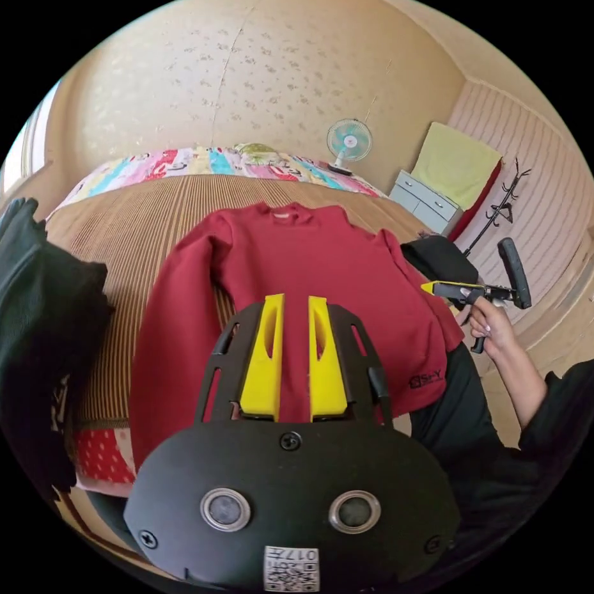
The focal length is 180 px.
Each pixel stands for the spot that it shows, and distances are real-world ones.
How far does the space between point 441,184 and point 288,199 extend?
291.3 centimetres

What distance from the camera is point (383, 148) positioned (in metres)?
1.97

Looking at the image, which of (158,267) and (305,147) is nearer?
(158,267)

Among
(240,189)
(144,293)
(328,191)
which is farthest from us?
(328,191)

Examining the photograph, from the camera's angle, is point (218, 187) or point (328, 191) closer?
point (218, 187)

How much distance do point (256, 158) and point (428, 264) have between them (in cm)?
151.7

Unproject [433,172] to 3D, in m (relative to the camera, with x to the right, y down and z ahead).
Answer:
(2.227, -2.051, 1.990)

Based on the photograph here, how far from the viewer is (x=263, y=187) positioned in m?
0.86

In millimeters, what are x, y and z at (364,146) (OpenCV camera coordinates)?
(726, -1642, 1457)

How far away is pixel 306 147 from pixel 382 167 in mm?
1388

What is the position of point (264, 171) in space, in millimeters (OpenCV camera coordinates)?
(-245, -940, 1139)

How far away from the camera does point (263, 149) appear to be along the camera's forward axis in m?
1.34

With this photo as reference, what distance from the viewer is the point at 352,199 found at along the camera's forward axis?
1.11 m

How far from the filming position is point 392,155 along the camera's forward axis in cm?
210.0

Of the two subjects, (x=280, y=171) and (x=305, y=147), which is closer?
(x=280, y=171)

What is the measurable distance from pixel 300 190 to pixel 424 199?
2481 millimetres

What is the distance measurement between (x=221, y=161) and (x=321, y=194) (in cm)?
86.6

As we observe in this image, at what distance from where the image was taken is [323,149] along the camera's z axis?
1.81 m

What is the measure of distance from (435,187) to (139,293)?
358.7cm

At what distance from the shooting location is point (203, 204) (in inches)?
23.18

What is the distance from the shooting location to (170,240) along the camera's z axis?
42.6 centimetres

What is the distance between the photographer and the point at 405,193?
7.854 ft

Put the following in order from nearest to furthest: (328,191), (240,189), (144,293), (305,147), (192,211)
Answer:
(144,293) → (192,211) → (240,189) → (328,191) → (305,147)
